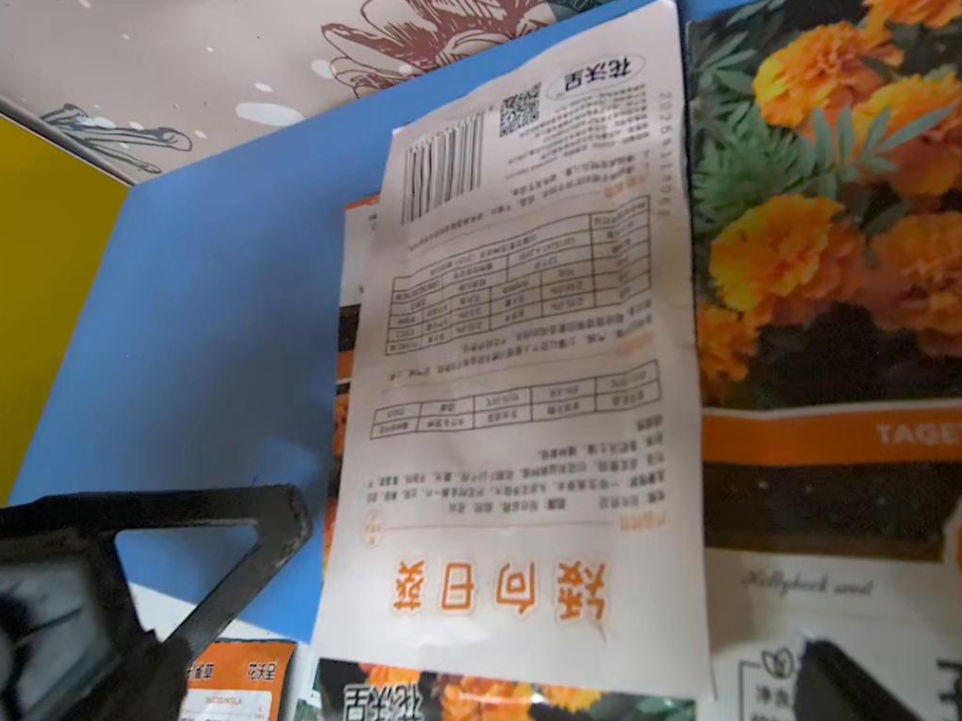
the white seed bag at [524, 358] distance from fingertips - 9.0 centimetres.
